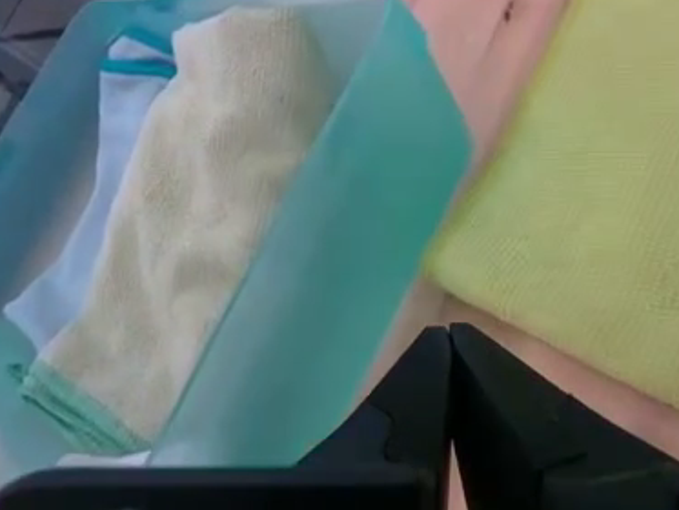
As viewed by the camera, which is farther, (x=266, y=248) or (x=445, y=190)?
(x=445, y=190)

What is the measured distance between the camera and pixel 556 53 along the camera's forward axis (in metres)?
0.201

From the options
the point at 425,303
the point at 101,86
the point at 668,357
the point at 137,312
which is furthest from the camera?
the point at 101,86

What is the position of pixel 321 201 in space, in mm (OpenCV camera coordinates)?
(-5, -14, 159)

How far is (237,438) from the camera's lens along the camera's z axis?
0.523 feet

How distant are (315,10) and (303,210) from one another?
0.283 ft

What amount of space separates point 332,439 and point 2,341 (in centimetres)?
29.0

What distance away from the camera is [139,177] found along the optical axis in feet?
0.826

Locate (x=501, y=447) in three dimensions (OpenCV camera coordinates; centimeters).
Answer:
(1.9, 2.3, 6.9)

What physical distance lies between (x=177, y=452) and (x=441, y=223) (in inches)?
4.33

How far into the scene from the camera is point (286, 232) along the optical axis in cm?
15.5

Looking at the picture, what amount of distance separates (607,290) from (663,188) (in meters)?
0.033

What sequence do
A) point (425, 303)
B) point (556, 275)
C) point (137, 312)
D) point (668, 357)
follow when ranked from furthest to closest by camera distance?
point (137, 312), point (425, 303), point (556, 275), point (668, 357)

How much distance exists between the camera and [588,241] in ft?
0.545

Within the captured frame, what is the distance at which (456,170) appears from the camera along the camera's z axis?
20.1cm

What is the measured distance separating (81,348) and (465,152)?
0.544 feet

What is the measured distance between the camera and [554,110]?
0.629 ft

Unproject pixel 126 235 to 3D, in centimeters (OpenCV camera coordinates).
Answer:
(-8.6, -0.8, 24.8)

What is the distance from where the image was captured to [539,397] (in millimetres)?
72

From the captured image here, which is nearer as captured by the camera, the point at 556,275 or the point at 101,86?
the point at 556,275

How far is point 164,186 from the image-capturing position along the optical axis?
0.792 feet

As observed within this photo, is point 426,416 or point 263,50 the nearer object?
point 426,416

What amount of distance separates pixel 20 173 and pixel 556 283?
29.6 cm
